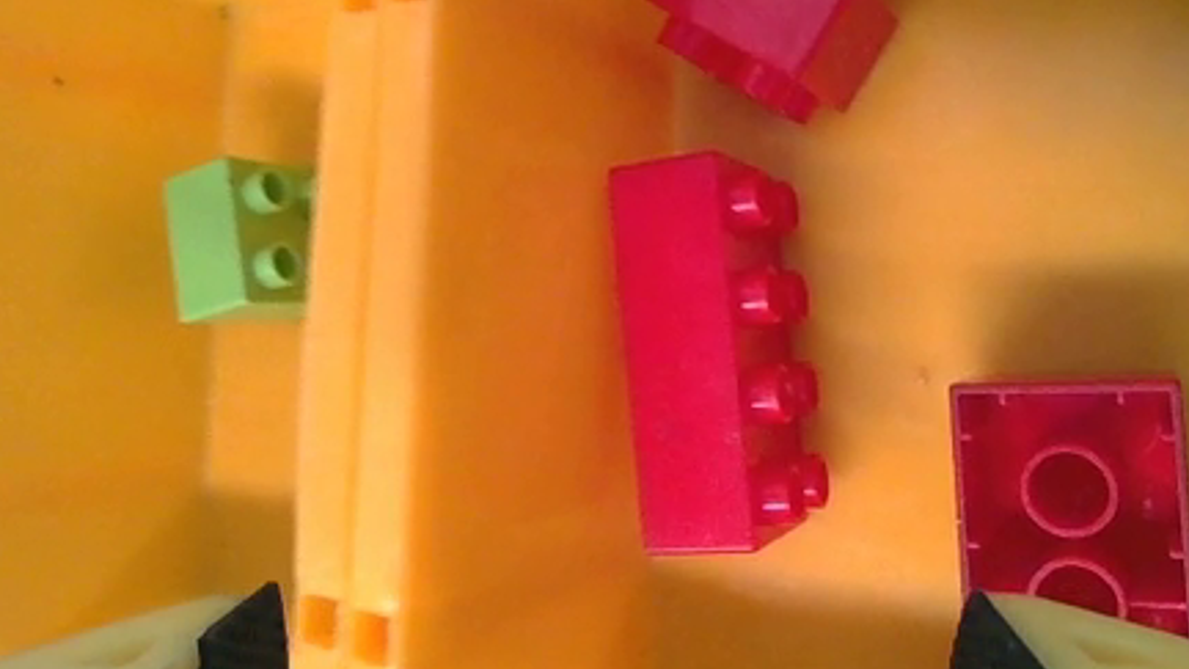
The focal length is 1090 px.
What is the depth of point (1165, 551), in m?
0.15
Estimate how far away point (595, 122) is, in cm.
18.3
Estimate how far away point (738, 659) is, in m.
0.20
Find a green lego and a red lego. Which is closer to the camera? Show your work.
Green lego: at (238, 210), depth ≈ 21.9 cm
Red lego: at (722, 395), depth ≈ 17.0 cm
Comparison: 17.0 < 21.9
Closer: red lego
